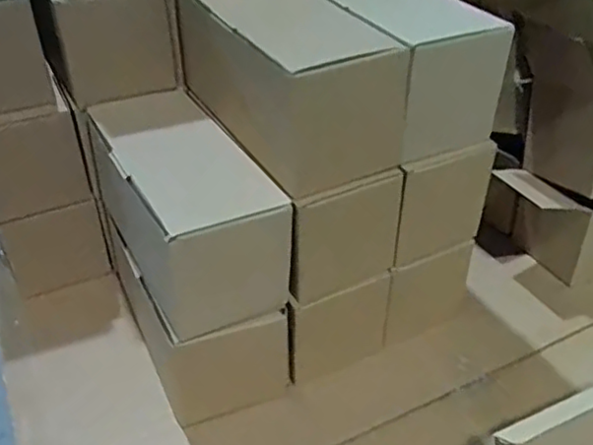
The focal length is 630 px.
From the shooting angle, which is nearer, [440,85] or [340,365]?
[440,85]

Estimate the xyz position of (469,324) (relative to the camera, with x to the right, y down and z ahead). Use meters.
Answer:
(0.167, 0.099, 0.614)

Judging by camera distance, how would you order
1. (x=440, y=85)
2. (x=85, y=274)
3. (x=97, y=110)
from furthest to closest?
(x=85, y=274), (x=97, y=110), (x=440, y=85)

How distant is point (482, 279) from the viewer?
0.661m

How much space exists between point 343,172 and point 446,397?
229mm

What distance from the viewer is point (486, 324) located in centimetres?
60.9

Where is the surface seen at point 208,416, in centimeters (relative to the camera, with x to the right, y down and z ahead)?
(-7.3, 16.2, 52.9)

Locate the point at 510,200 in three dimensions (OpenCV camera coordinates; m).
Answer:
(0.237, -0.025, 0.703)

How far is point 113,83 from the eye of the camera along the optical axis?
1.858 ft

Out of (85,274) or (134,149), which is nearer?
(134,149)

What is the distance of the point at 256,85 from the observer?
45.0 cm

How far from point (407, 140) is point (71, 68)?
11.67 inches

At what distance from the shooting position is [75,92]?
0.556m

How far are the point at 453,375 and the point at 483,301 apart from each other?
95 mm

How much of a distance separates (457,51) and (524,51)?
0.214 m

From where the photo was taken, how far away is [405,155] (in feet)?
1.567

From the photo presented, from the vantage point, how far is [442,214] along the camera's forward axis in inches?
21.00

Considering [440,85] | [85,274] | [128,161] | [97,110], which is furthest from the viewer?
[85,274]

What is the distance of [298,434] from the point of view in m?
0.520

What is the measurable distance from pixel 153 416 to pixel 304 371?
133 millimetres

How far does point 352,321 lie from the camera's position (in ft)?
1.806

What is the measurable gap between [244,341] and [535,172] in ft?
1.108

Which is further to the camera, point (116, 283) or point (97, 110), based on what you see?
point (116, 283)
